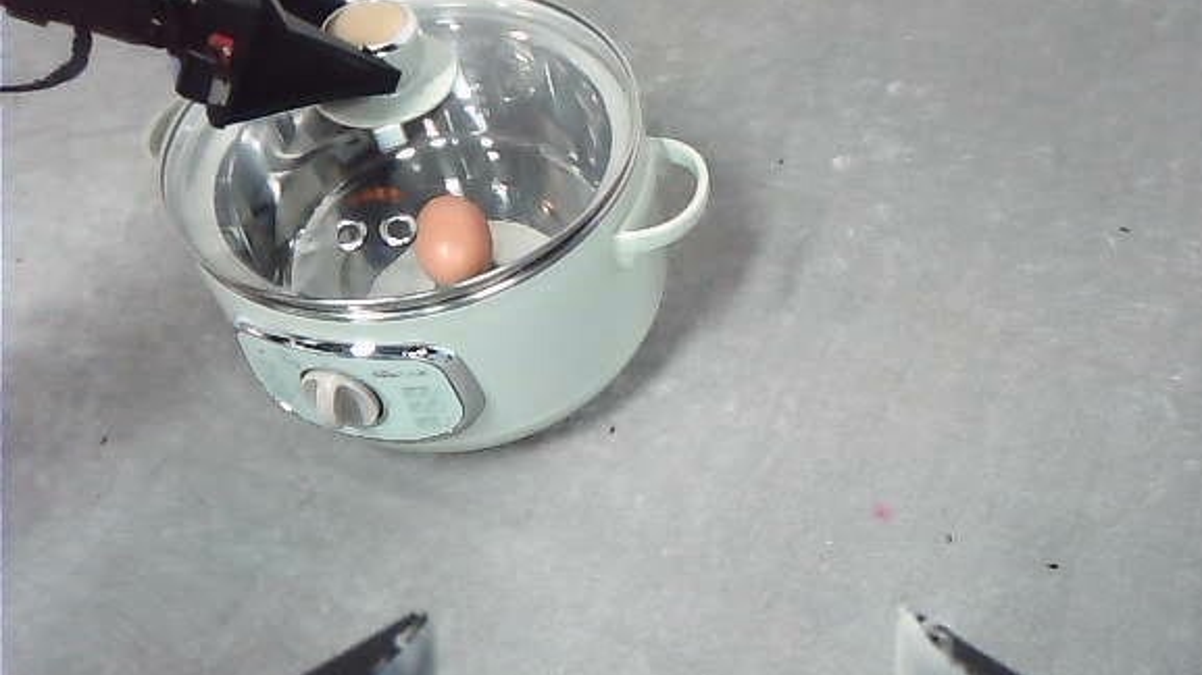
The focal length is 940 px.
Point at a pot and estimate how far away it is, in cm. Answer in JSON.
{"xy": [544, 334], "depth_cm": 45.5}
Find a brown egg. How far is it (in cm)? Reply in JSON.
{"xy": [455, 236], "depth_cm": 50.6}
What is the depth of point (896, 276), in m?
0.579
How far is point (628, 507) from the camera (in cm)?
51.1
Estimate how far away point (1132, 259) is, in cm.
57.4
